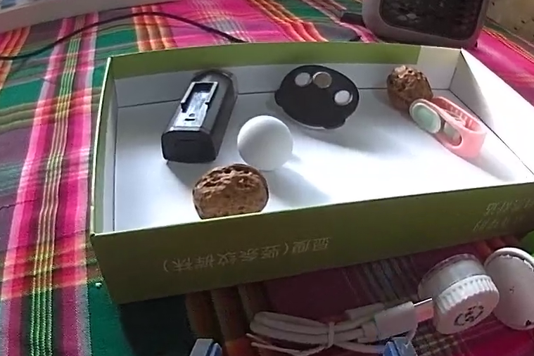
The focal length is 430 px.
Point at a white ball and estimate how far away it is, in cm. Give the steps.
Position in the image: (265, 141)
Edge pixels: (245, 122), (285, 163)
Apparent size = sqrt((285 - 245)**2 + (163 - 122)**2) = 57 px
Physical size ~ 2.7 cm
Depth = focal length * physical size / apparent size = 430 * 2.7 / 57 = 20.4 cm
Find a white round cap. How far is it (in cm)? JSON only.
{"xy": [461, 295], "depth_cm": 14.0}
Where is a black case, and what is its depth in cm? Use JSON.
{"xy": [200, 116], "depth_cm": 19.8}
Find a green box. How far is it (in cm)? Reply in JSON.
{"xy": [232, 253], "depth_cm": 14.4}
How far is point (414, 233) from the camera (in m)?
0.168
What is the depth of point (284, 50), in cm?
24.3
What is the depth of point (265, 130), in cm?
19.5
